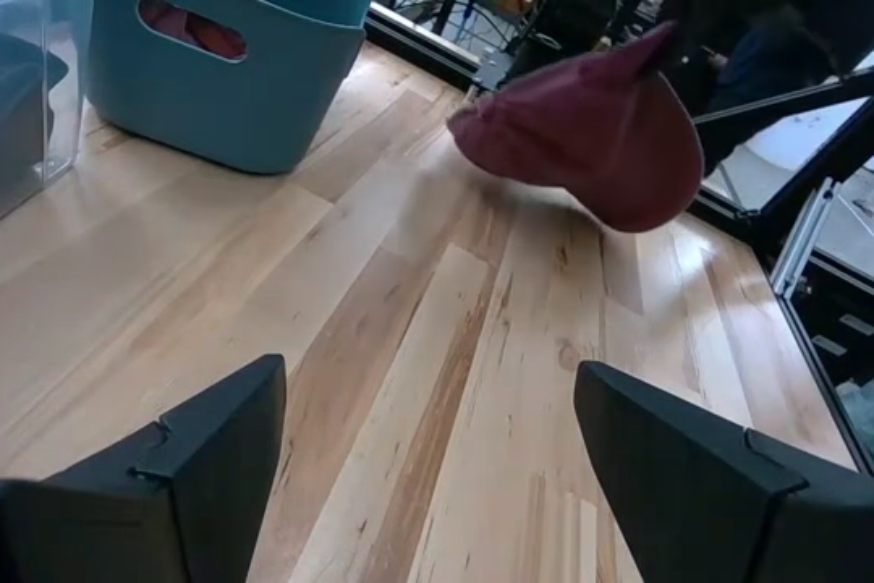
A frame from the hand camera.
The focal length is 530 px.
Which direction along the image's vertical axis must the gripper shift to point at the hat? up
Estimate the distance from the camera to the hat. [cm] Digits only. 42.5
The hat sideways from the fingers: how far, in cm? right by 14.3
